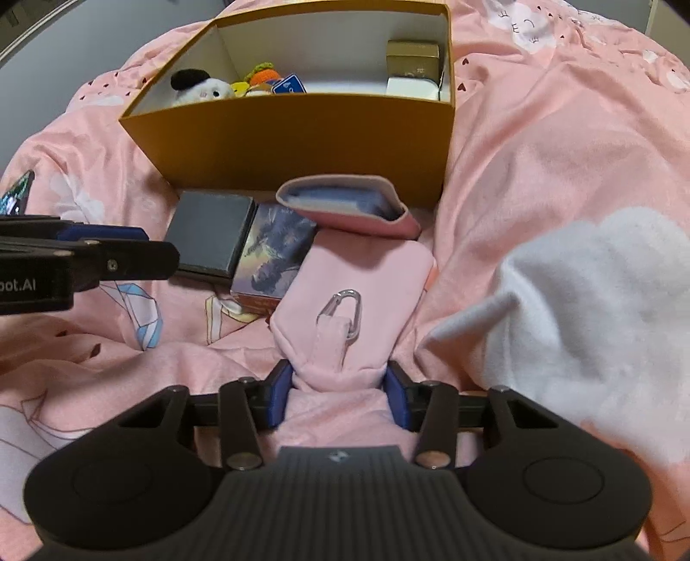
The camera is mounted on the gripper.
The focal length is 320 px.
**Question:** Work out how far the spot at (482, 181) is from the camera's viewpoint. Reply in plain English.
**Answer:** I'd estimate 20.1 centimeters.

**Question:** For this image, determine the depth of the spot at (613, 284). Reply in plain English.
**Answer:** Close to 9.3 centimeters.

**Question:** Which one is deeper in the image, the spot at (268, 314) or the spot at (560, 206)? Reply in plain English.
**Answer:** That would be the spot at (268, 314).

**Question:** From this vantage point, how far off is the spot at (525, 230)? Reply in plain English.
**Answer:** Maybe 15.3 centimeters.

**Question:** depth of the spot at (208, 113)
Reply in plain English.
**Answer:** Looks like 21.0 centimeters.

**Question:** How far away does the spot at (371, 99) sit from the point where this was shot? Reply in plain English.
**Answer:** Somewhere near 17.7 centimeters.

